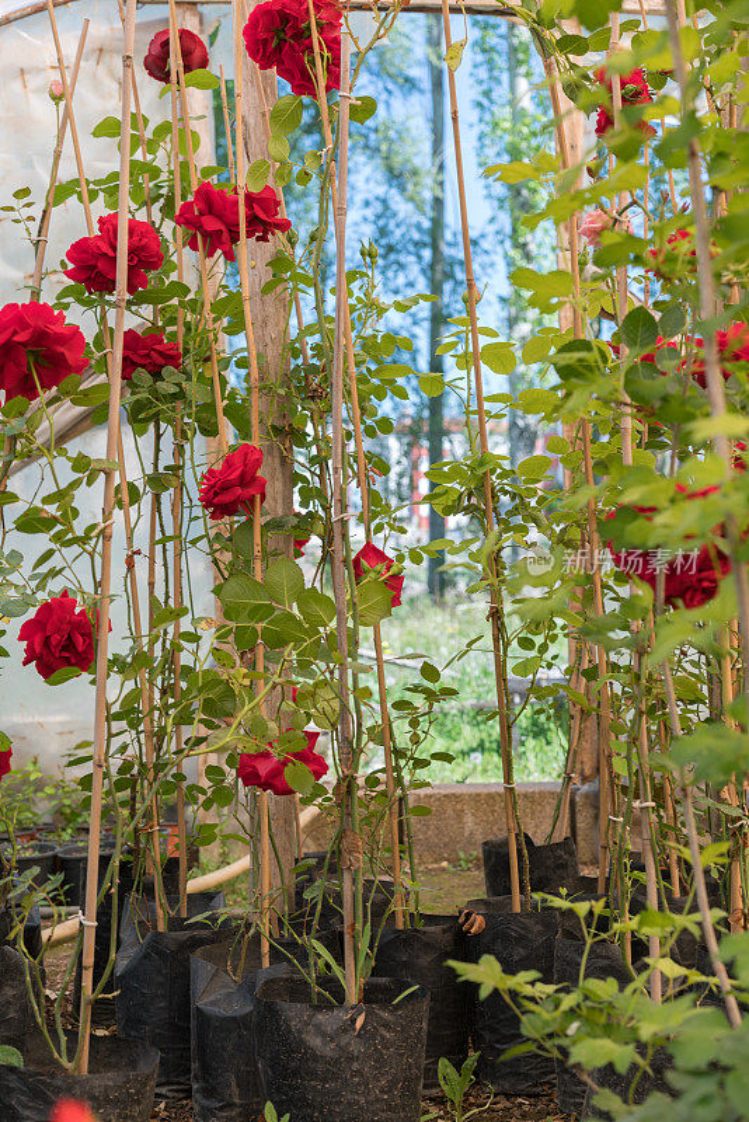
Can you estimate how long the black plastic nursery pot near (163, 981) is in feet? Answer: 0.9 feet.
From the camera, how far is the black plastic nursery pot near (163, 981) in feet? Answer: 7.2 feet.
